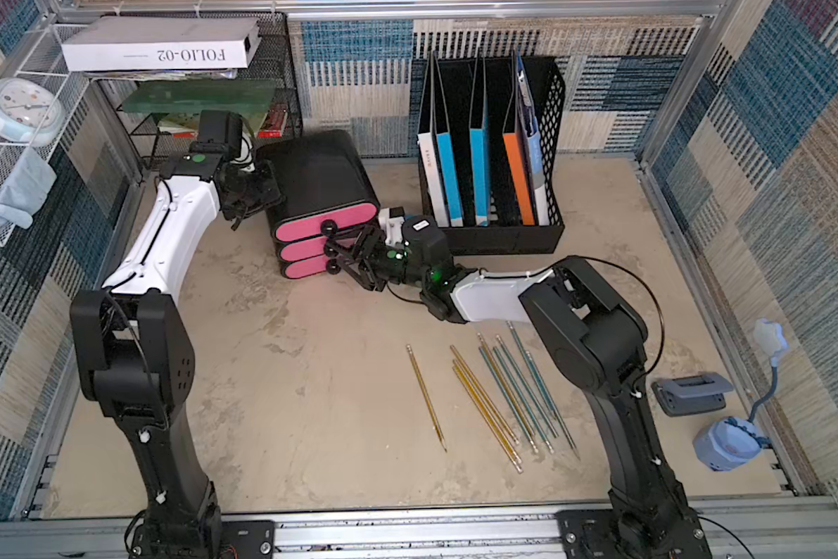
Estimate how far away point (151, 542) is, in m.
0.653
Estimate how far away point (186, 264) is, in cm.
58.1
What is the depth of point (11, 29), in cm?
85.9
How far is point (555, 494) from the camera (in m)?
0.798
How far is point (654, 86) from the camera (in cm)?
113.2
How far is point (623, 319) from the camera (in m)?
0.592
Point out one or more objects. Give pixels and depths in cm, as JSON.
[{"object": "white folio box", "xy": [129, 44], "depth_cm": 79.9}, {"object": "orange folder", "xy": [525, 198], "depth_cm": 97.0}, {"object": "black mesh file holder", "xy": [484, 177], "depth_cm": 92.3}, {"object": "teal folder", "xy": [479, 152], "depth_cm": 87.8}, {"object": "white round clock", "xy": [29, 111], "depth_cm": 76.9}]
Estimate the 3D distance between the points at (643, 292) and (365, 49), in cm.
71.1
